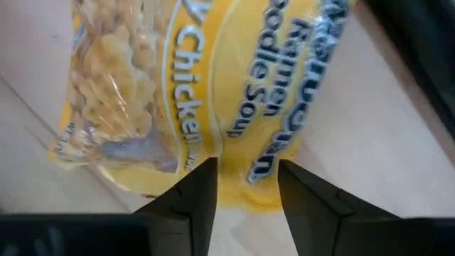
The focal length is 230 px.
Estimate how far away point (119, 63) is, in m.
0.083
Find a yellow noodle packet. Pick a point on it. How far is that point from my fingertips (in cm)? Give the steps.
Where the fingertips would meet: at (250, 168), depth ≈ 10.9 cm
Yellow noodle packet: at (196, 72), depth ≈ 8.3 cm
Forward = object depth - fingertip depth = 8.3 - 10.9 = -2.6 cm
Right of the fingertips ≈ -2.2 cm
Down from the fingertips ≈ -3.9 cm
Straight-line distance = √(forward² + right² + down²) = √((-2.6)² + (-2.2)² + (-3.9)²) = 5.2 cm
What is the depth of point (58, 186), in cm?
13.1
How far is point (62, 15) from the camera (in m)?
0.118
